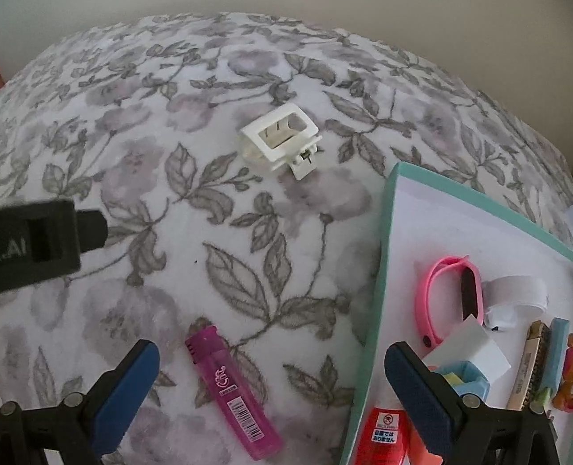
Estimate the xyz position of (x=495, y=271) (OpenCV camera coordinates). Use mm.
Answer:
(174, 26, 176)

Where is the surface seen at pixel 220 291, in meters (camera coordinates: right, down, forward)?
(-0.040, 0.035, 0.158)

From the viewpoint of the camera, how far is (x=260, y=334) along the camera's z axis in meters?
0.149

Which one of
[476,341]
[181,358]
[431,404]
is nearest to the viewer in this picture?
[431,404]

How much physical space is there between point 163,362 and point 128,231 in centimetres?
9.5

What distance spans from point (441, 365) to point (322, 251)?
0.102m

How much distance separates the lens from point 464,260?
156 mm

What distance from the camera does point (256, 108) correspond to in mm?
234

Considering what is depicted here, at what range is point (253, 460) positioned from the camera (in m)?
0.113

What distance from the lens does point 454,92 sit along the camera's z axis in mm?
298

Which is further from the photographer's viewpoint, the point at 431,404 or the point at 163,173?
the point at 163,173

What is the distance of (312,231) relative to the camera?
0.595 feet

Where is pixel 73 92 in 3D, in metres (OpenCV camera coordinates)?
(-0.289, -0.209, 0.258)

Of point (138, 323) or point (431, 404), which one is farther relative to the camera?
point (138, 323)

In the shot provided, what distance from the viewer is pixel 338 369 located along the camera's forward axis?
0.142 metres

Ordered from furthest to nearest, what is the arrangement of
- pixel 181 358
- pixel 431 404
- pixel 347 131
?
pixel 347 131
pixel 181 358
pixel 431 404

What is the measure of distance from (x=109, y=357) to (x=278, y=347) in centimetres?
10.8

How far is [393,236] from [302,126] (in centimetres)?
10.3

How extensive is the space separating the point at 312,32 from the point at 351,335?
412 mm

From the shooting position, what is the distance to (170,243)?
0.557 ft

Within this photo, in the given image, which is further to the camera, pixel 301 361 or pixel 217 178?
pixel 217 178

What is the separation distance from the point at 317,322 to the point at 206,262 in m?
0.078

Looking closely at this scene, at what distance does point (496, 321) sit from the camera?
14.8cm
